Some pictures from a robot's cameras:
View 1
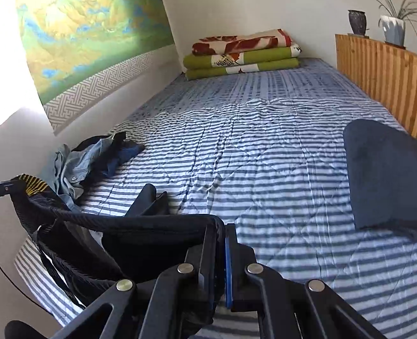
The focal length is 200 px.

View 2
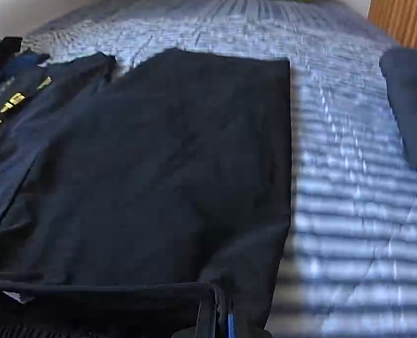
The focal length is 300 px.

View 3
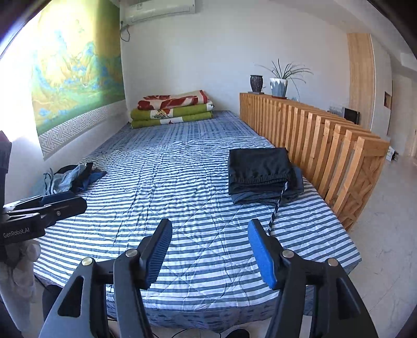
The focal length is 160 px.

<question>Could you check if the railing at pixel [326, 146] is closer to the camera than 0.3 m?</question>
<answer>no</answer>
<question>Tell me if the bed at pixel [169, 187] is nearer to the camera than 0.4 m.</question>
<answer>no</answer>
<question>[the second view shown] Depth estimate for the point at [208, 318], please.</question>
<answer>approx. 0.098 m</answer>
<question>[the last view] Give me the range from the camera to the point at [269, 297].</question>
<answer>approx. 0.244 m</answer>
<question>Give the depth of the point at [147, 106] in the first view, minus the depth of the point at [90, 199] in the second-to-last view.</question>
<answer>0.959 m</answer>
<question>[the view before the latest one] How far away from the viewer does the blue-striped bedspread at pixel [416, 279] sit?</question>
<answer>approx. 0.178 m</answer>
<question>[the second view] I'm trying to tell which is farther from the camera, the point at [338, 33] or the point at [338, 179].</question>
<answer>the point at [338, 33]</answer>
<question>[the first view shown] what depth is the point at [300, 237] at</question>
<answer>approx. 0.291 m</answer>
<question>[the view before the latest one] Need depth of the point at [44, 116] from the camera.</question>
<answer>approx. 0.346 m</answer>
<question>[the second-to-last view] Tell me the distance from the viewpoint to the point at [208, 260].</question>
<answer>approx. 0.196 m</answer>
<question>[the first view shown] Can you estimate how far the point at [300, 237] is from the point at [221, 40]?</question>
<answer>approx. 1.547 m</answer>
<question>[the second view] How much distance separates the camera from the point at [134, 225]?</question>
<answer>approx. 0.214 m</answer>
